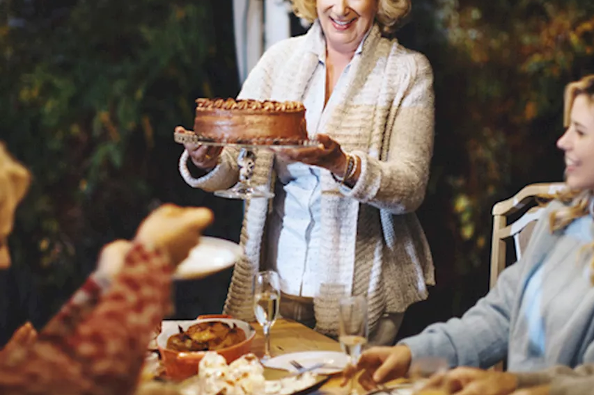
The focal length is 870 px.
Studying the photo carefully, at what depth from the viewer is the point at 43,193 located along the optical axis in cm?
372

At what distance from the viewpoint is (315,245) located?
270cm

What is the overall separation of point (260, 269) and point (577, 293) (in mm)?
1202

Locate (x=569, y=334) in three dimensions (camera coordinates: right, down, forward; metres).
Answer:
(0.56, 0.28, 1.78)

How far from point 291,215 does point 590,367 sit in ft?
4.11

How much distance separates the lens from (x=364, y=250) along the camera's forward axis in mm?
2728

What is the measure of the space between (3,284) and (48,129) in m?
0.69

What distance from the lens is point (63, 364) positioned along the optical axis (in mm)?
1137

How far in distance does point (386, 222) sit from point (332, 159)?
1.31ft

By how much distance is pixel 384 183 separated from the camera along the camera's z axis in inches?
99.1

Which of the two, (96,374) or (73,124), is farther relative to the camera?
(73,124)

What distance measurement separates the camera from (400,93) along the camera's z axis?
106 inches

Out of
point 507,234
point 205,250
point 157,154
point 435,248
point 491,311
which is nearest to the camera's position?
point 205,250

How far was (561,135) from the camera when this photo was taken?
2.65 meters

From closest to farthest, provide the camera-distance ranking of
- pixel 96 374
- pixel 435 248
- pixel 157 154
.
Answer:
pixel 96 374
pixel 435 248
pixel 157 154

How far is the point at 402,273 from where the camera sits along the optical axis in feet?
9.15

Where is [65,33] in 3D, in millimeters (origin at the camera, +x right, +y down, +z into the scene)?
(-978, -695, 3624)

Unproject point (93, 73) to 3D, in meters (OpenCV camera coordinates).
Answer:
(-0.87, -0.53, 3.68)

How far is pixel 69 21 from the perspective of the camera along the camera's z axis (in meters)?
3.62

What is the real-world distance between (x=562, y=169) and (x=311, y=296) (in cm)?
85

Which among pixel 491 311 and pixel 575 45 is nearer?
pixel 491 311

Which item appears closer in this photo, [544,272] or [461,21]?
[544,272]

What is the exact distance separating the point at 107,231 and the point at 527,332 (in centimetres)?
233
